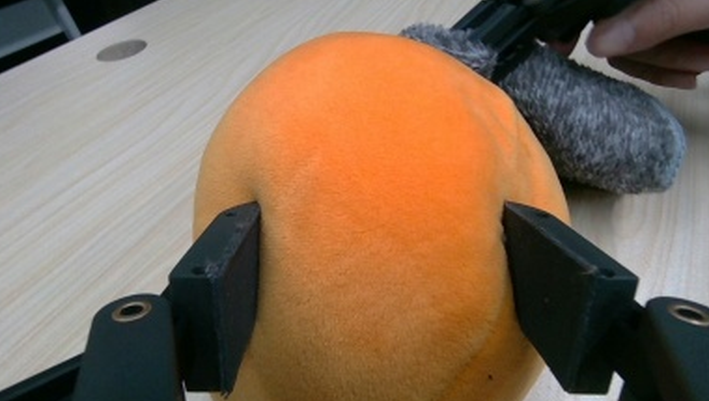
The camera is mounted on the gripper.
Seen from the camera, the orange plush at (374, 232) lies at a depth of 7.8 cm.
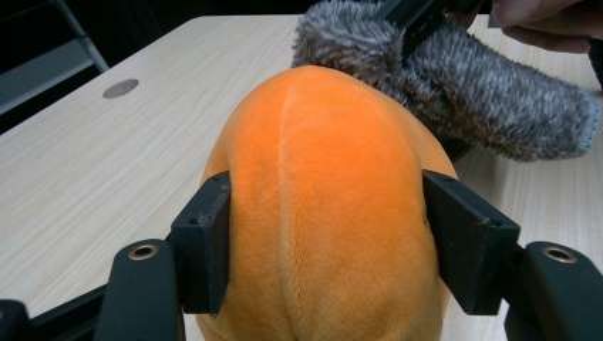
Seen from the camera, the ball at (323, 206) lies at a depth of 7.3 cm.
